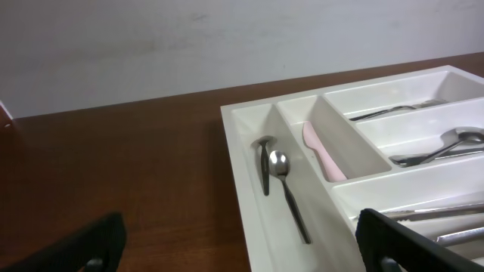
Q1. How far does the spoon at pixel (280, 166) sit to either side of the jaws? Answer in cm.
A1. right: 5.1 cm

Q2. In order to align with the pale pink plastic knife, should the arm translate left or right?
A2. right

Q3. I'd like the distance from the camera to the spoon at pixel (280, 166). Answer in cm.
A3. about 33.3 cm

Q4. How far should I advance the hand so its fingertips are level with the pale pink plastic knife? Answer in cm.
A4. about 20.2 cm

